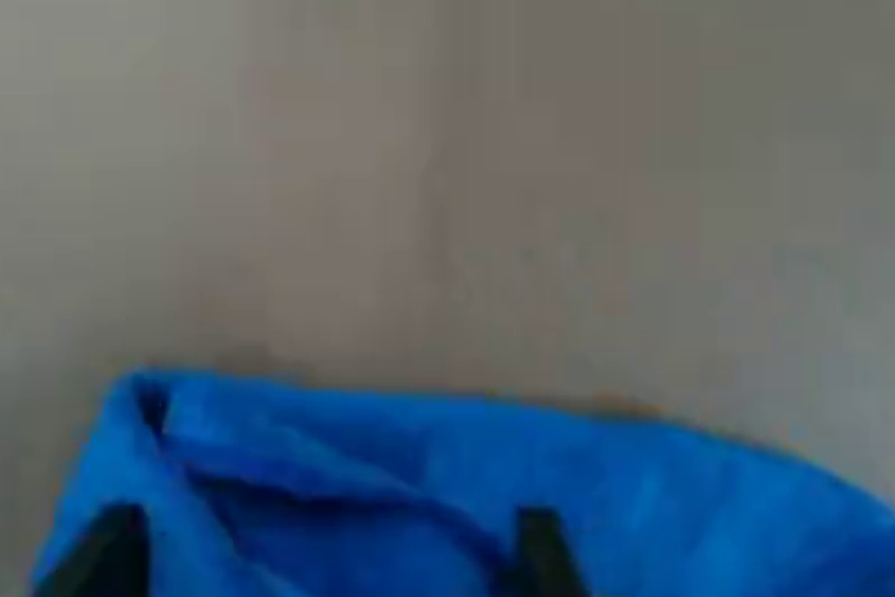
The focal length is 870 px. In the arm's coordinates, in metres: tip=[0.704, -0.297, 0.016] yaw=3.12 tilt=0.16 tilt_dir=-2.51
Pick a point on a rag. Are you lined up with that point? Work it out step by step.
Rag: pixel (400, 571)
Going straight down, the gripper lands at: (334, 539)
Offset right in the picture ≈ 0.011 m
Offset up in the picture ≈ -0.006 m
Picture right, in the arm's axes = (cos(yaw), sin(yaw)) = (cos(3.12), sin(3.12)) = (-1.000, 0.022)
Picture up, in the arm's axes = (-sin(yaw), cos(yaw)) = (-0.022, -1.000)
Move = offset right × picture right + offset up × picture up = 0.011 × (-1.000, 0.022) + (-0.006) × (-0.022, -1.000) = (-0.011, 0.006) m
Target = tip + move = (0.704, -0.297) + (-0.011, 0.006) = (0.693, -0.291) m
Length of the move = √((-0.011)² + 0.006²) = 0.013 m
Lined up (within 0.02 m)? 0.013 < 0.02, so yes
